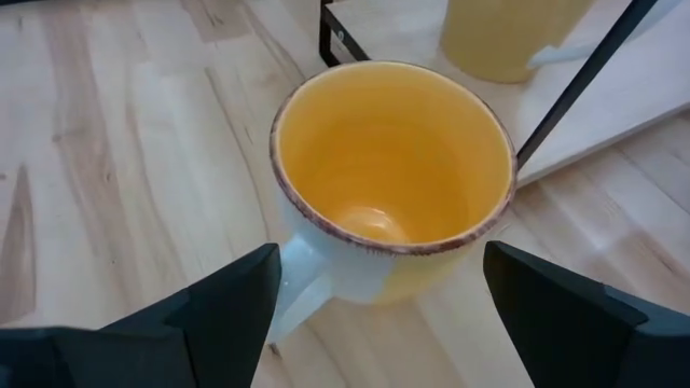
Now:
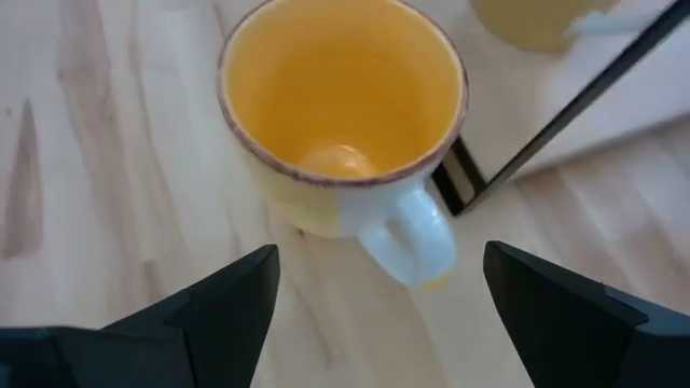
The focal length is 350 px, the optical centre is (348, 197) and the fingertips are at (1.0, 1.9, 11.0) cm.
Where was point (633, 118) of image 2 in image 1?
[598, 131]
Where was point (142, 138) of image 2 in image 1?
[142, 193]
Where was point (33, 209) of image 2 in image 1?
[26, 269]
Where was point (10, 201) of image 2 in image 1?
[4, 265]
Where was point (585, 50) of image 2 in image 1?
[547, 77]
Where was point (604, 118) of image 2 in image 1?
[573, 133]
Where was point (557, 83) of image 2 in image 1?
[527, 109]
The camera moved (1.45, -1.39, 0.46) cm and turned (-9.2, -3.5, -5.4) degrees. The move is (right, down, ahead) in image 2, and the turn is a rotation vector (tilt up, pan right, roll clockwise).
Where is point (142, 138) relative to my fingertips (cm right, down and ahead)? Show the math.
Same point in image 1: (142, 193)
Lens distortion: small
Corrected for the turn = (142, 193) rotated by (9.2, 3.5, 5.4) degrees = (170, 119)
Shift in x = 170 - 142 = 28 px
Pixels from centre = 170 - 348 = -178 px
Depth = (focal length * move right - pixels from centre * move ahead) / shift = (350 * 1.45 - (-178) * 0.46) / 28 = (507.5 - (-81.88)) / 28 = 589.38 / 28 = 21.0 cm
Right of the camera = (x - centre x) * depth / focal length = (142 - 348) * 21.0 / 350 = -12.4 cm
Down from the camera = (y - centre y) * depth / focal length = (138 - 197) * 21.0 / 350 = -3.5 cm
From the fingertips = (right, down, depth) - fingertips = (-12.4, -3.5, 21.0) - (1.0, 1.9, 11.0) = (-13.4, -5.4, 10.0) cm
Between the fingers? no
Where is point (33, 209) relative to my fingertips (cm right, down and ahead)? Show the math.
Same point in image 1: (26, 269)
Lens distortion: small
Corrected for the turn = (26, 269) rotated by (9.2, 3.5, 5.4) degrees = (65, 182)
Shift in x = 65 - 33 = 32 px
Pixels from centre = 65 - 348 = -283 px
Depth = (focal length * move right - pixels from centre * move ahead) / shift = (350 * 1.45 - (-283) * 0.46) / 32 = (507.5 - (-130.18)) / 32 = 637.68 / 32 = 19.9 cm
Right of the camera: about -18.1 cm
Down from the camera: about 0.7 cm
From the fingertips = (right, down, depth) - fingertips = (-18.1, 0.7, 19.9) - (1.0, 1.9, 11.0) = (-19.1, -1.2, 8.9) cm
Between the fingers? no
